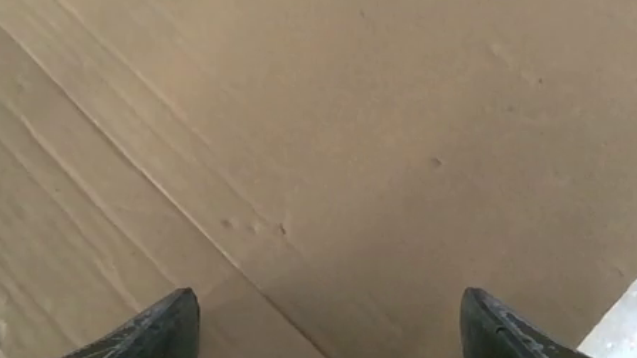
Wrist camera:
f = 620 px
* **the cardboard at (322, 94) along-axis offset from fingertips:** 2.6in
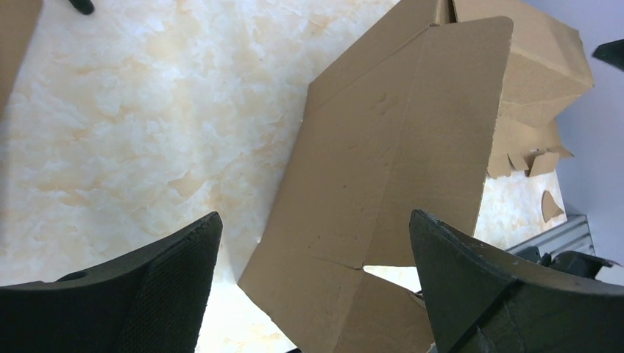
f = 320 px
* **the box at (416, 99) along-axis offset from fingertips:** 3.6in
